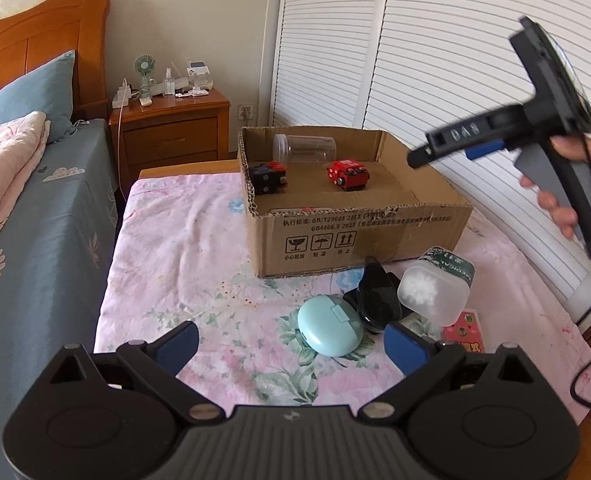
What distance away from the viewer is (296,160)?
0.441 m

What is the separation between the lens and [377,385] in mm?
214

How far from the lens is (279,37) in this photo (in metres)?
1.247

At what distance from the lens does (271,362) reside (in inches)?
8.81

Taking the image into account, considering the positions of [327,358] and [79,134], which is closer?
[327,358]

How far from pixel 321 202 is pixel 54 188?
662 mm

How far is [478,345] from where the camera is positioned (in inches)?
9.21

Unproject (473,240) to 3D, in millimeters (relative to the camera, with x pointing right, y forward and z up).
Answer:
(263, 381, 1)

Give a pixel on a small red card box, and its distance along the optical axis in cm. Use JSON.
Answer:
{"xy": [462, 331], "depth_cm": 24.6}

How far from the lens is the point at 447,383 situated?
0.240 feet

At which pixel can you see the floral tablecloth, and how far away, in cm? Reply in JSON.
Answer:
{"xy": [183, 266], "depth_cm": 29.3}

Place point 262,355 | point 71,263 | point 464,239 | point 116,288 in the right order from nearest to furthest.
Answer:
point 262,355
point 116,288
point 464,239
point 71,263

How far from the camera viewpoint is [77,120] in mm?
853

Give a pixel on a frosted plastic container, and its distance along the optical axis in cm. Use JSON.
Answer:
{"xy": [434, 293], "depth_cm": 23.0}

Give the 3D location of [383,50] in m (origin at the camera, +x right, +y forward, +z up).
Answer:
(0.250, 0.692, 0.545)

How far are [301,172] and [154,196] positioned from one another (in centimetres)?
21.8

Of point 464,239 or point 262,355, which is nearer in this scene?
point 262,355

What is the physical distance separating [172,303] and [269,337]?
97 millimetres

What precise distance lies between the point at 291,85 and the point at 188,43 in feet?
1.819

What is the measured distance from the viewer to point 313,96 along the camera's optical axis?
3.667 ft
